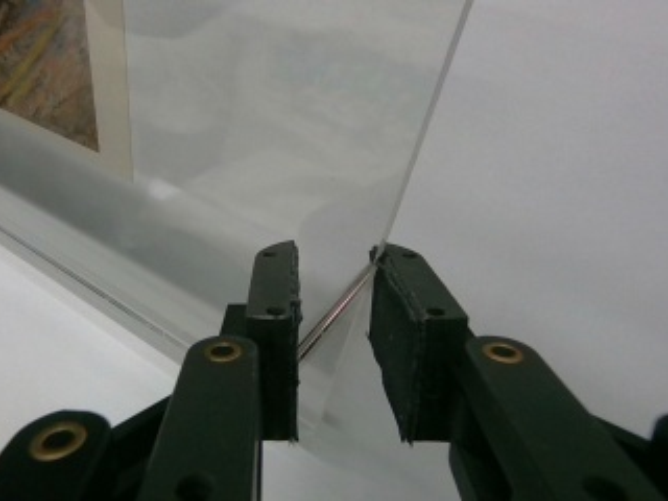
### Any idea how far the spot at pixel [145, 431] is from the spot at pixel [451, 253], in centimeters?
14.3 centimeters

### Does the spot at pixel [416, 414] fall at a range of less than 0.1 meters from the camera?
yes

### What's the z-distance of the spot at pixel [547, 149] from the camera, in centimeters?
21.8 centimeters

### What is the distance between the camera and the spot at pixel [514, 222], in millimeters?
193 millimeters

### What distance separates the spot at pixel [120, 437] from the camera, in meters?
0.059 meters

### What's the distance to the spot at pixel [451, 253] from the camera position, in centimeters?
18.3 centimeters

